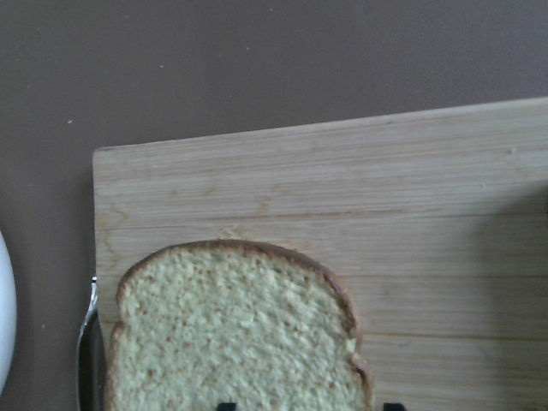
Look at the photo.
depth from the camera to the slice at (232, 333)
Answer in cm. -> 15.3 centimeters.
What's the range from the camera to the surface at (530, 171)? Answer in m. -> 0.144 meters.
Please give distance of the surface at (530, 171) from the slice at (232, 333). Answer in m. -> 0.126 meters.
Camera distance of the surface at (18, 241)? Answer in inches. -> 9.2 inches.
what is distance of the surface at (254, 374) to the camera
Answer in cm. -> 15.0 centimeters.
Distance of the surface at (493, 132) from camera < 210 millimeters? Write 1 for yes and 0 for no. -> 1
